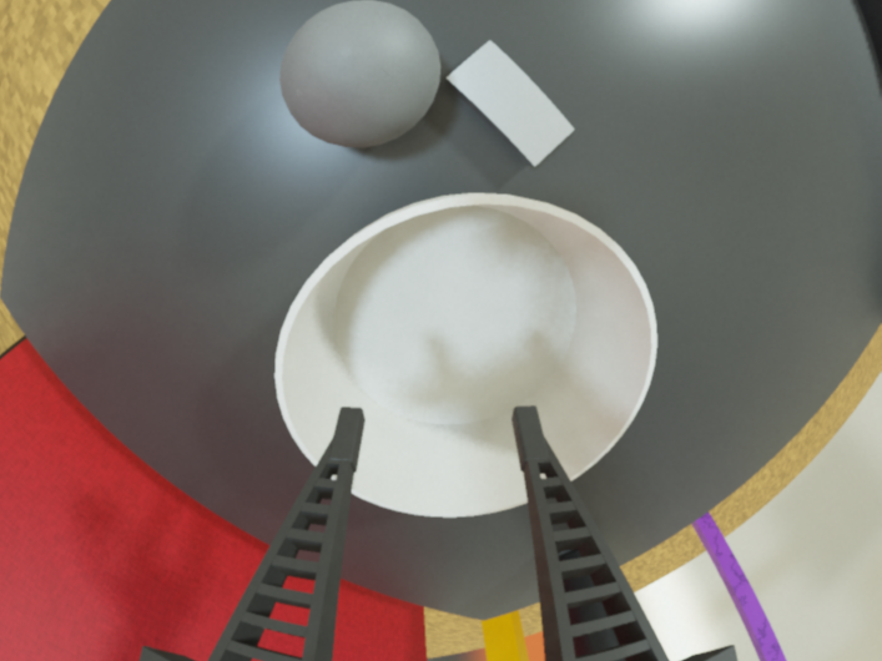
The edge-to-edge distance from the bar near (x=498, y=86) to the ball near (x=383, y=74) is 10 millimetres.
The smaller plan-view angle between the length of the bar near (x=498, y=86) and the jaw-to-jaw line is 44°.
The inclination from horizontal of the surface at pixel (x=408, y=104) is 56°.
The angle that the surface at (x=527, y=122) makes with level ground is 0°.
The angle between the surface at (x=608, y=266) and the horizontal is 84°.
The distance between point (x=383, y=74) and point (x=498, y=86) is 73 millimetres.
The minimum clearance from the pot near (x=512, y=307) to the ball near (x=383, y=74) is 29 millimetres.
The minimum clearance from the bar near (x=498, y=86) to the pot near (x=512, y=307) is 23 millimetres.
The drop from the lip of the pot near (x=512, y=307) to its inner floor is 71 millimetres.
